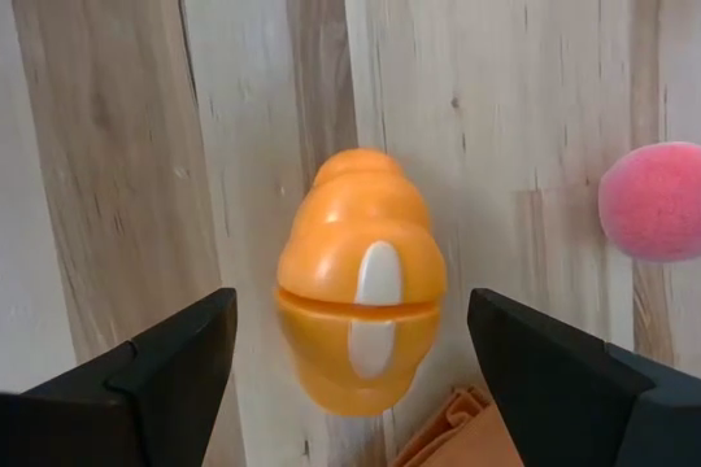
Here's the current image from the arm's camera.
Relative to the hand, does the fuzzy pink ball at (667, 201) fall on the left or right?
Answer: Going by the photo, right.
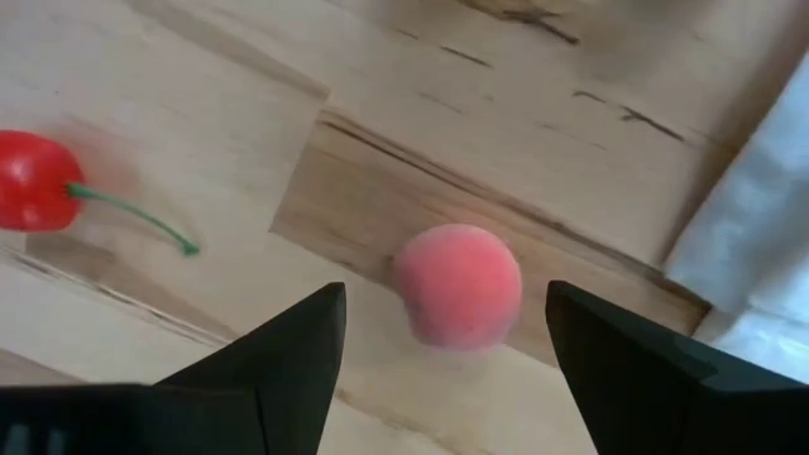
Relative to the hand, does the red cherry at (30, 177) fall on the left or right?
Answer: Going by the photo, left.
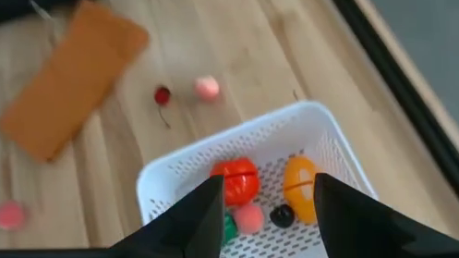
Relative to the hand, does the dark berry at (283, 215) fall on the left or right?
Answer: Going by the photo, right.
